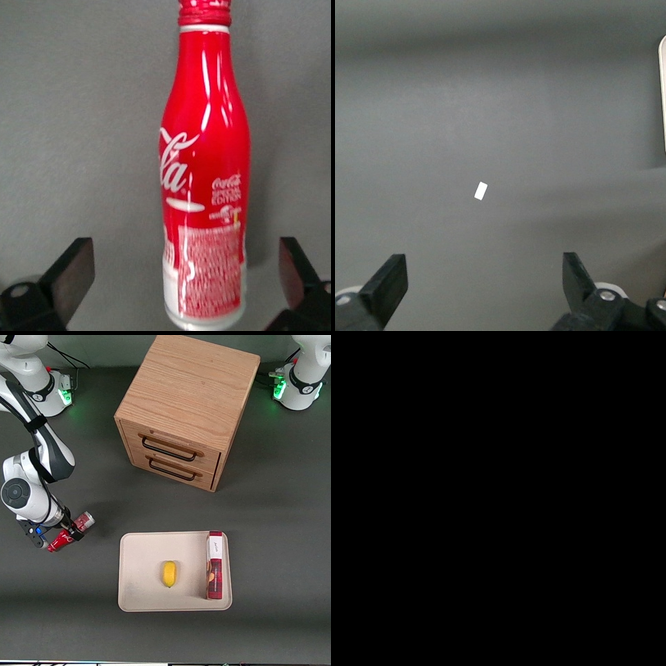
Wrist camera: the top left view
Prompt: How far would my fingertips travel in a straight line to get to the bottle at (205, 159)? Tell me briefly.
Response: 1.8 in.

